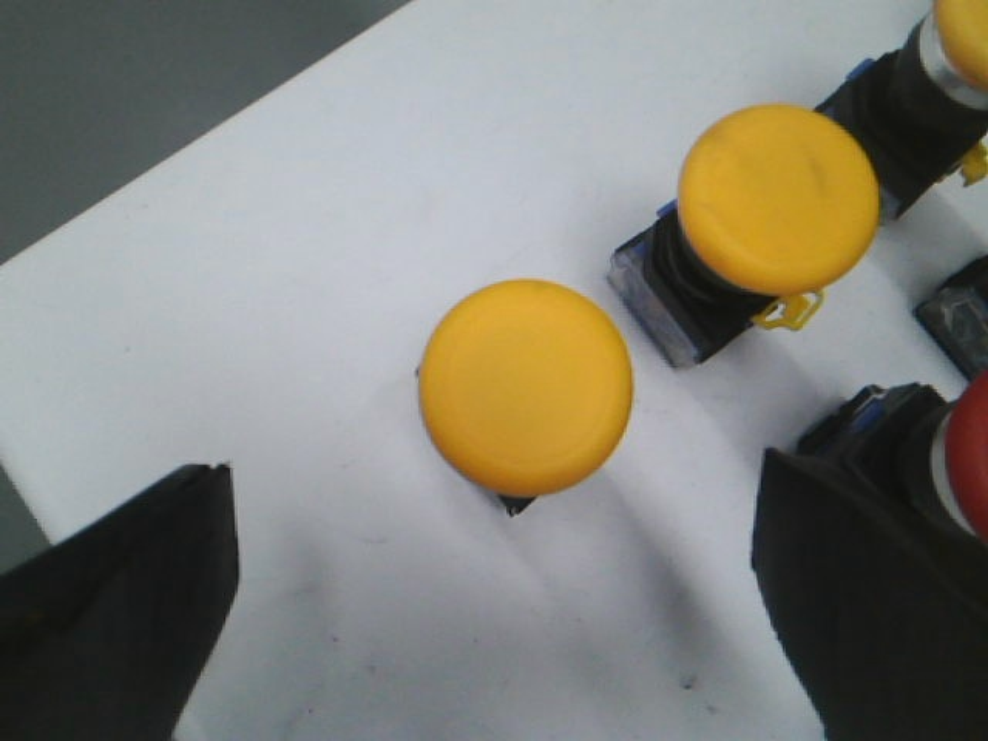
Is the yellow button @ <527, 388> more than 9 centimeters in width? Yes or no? no
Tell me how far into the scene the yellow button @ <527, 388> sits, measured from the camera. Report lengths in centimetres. I'd estimate 13.0 centimeters.
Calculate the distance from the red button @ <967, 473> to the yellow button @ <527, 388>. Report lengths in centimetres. That's roughly 7.7 centimeters.
